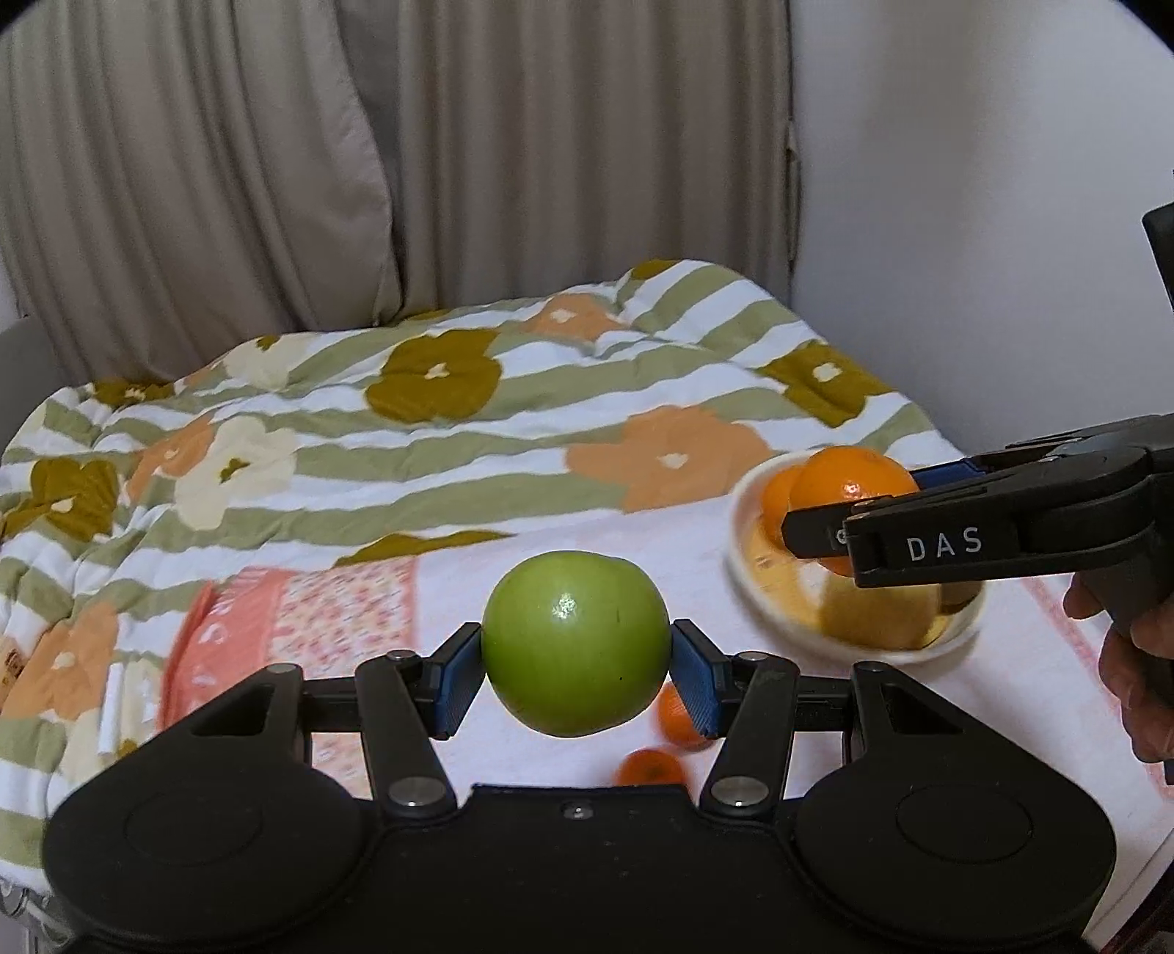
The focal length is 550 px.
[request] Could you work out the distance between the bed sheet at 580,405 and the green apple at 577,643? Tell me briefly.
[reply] Straight line: 0.749 metres.
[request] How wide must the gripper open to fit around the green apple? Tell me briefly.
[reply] I'd put it at 0.048 metres.
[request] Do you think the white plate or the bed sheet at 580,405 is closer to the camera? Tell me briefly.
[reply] The white plate.
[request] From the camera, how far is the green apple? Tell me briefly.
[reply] The depth is 0.125 metres.
